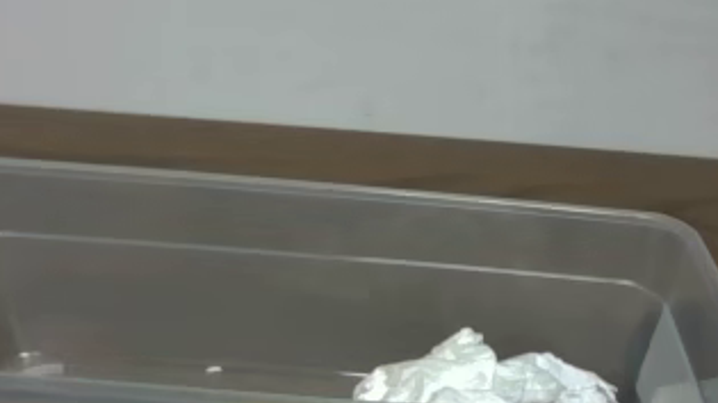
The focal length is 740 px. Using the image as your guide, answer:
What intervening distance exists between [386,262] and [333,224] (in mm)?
29

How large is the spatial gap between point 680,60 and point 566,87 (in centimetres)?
9.3

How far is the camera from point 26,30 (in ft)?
2.054

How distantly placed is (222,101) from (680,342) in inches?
17.43

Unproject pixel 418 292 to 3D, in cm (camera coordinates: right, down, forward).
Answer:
(2.8, 4.1, 33.5)

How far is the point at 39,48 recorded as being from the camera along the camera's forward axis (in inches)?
24.84

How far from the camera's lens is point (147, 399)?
209 mm

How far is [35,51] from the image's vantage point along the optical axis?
2.074 feet

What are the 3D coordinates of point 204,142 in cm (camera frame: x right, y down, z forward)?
(-11.5, -4.4, 59.9)

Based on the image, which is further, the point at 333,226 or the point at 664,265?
the point at 333,226

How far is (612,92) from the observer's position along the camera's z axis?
0.582m

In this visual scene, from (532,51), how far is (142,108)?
0.317m

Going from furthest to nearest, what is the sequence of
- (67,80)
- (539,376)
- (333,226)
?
1. (67,80)
2. (333,226)
3. (539,376)

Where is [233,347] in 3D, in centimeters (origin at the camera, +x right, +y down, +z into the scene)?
(-5.8, 7.0, 36.4)

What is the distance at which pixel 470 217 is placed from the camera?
31.5 cm

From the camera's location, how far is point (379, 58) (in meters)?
0.597

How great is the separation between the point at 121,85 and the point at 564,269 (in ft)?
1.435

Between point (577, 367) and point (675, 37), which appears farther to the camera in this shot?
point (675, 37)

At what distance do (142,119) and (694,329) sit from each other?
1.599ft

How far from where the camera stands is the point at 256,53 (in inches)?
23.96

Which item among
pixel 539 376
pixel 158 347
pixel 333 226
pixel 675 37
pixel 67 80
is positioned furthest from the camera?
pixel 67 80

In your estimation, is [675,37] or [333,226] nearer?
[333,226]

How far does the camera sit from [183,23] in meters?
0.607
